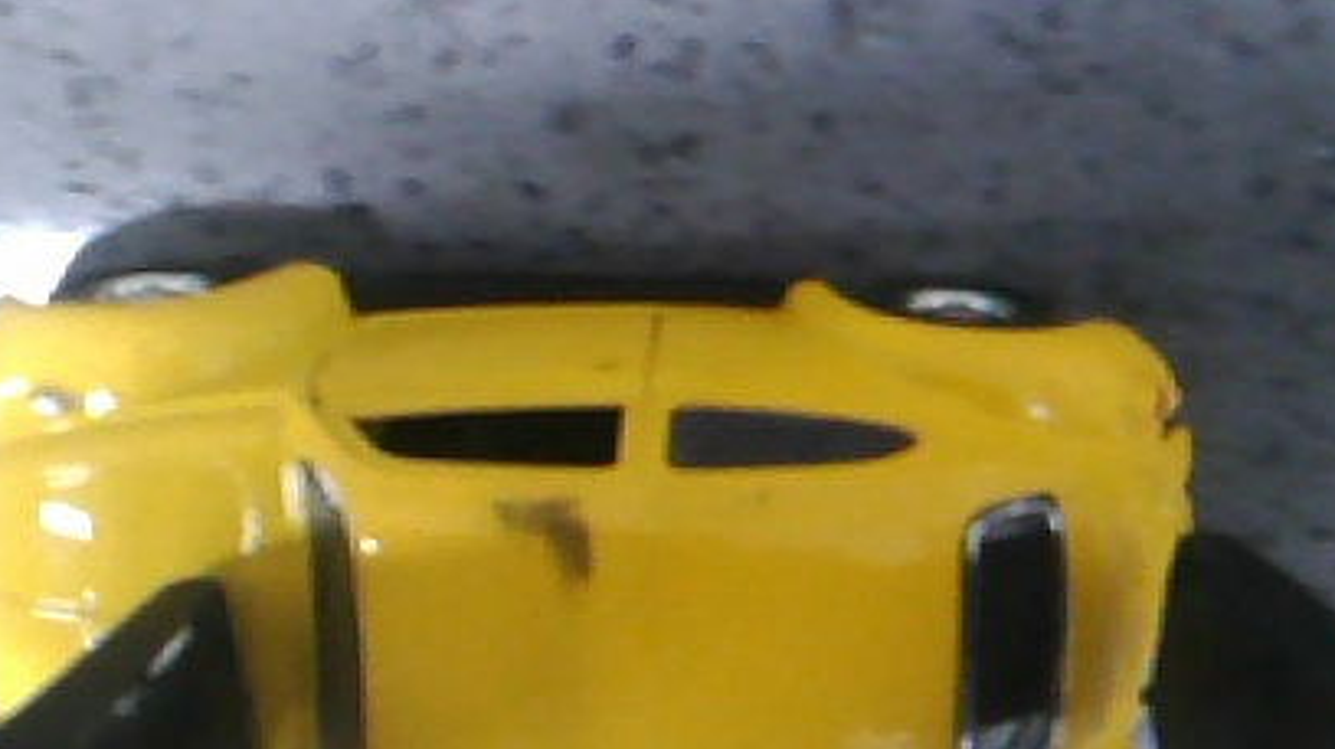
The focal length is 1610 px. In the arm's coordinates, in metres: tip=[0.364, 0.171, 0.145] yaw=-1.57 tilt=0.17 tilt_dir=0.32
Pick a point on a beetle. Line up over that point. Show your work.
Beetle: pixel (597, 577)
Spot straight below the gripper: (728, 682)
Gap right in the image ≈ -0.008 m
Gap up in the image ≈ 0.010 m
Image right, in the arm's axes = (cos(yaw), sin(yaw)) = (cos(-1.57), sin(-1.57)) = (0.001, -1.000)
Image up, in the arm's axes = (-sin(yaw), cos(yaw)) = (1.000, 0.001)
Move = gap right × image right + gap up × image up = -0.008 × (0.001, -1.000) + 0.010 × (1.000, 0.001) = (0.010, 0.008) m
New position = tip + move = (0.364, 0.171) + (0.010, 0.008) = (0.374, 0.179) m
Distance to move = √(0.010² + 0.008²) = 0.013 m
Lined up before the move (within 0.02 m)? 0.013 < 0.02, so yes
